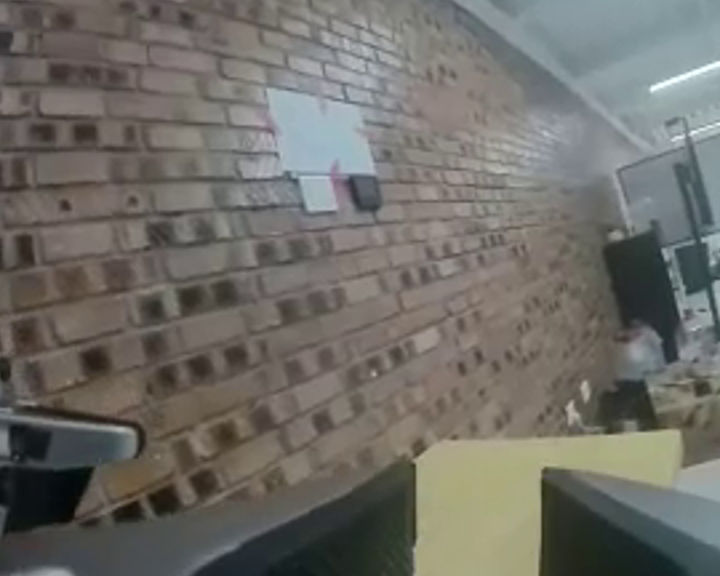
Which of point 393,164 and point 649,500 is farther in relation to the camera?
point 393,164

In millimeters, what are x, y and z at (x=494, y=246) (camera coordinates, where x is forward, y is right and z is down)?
(1456, 501, -157)

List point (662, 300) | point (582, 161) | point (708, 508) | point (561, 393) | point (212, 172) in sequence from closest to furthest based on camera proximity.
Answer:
point (708, 508) < point (212, 172) < point (561, 393) < point (662, 300) < point (582, 161)

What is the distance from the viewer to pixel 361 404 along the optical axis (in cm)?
91.9

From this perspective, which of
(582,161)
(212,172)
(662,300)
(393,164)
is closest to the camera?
(212,172)

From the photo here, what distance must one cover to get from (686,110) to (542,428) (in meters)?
4.324

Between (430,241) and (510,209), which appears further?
(510,209)

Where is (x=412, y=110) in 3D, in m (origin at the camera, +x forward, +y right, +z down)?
(1.286, 0.155, -0.596)

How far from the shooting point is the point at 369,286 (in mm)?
1014

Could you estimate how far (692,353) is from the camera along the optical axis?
192.2cm

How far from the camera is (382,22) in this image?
1.283 metres

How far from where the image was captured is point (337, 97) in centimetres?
106.9

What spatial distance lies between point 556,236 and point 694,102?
3443mm

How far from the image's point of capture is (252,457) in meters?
0.736

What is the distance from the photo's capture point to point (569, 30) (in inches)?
107.62

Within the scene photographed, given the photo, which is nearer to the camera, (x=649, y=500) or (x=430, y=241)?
(x=649, y=500)

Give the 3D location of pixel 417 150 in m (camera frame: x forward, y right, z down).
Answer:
(1.260, 0.172, -0.445)

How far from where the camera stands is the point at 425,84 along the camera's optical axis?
137.8cm

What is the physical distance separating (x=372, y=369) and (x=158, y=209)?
1.847ft

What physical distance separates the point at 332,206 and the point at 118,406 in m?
0.613

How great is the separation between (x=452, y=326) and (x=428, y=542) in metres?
0.680

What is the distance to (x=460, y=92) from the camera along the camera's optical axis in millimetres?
1538

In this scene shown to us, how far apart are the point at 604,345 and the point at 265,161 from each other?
2.103m
